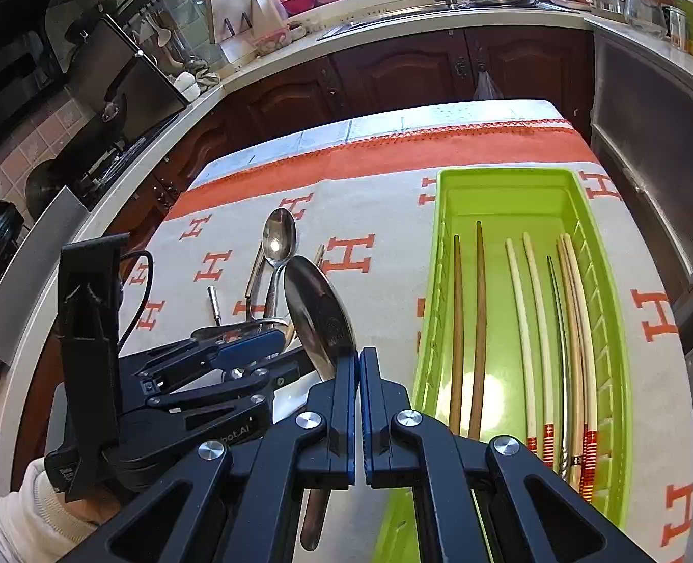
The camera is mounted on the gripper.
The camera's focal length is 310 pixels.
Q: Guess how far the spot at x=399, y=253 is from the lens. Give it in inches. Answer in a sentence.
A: The spot at x=399, y=253 appears at a camera distance of 10.3 inches.
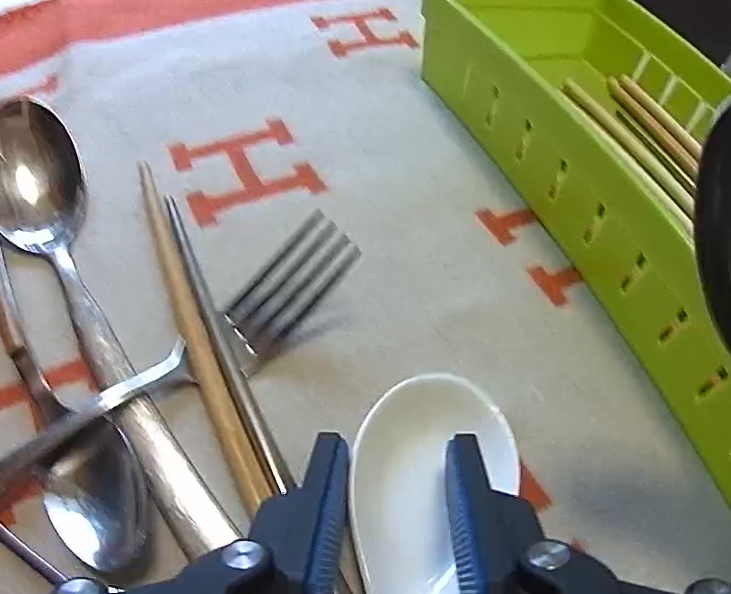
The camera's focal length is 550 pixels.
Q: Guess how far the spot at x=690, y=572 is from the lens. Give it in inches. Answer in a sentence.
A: The spot at x=690, y=572 appears at a camera distance of 4.7 inches.
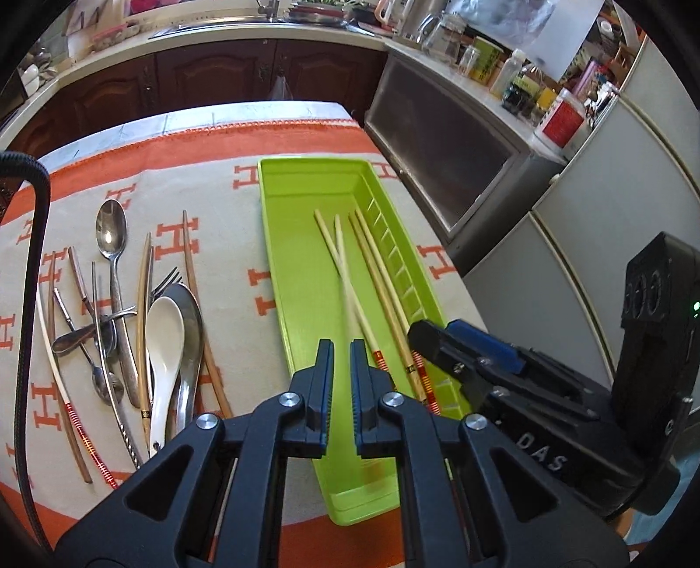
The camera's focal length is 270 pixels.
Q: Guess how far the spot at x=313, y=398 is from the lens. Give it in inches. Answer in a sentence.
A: The spot at x=313, y=398 appears at a camera distance of 3.1 inches.
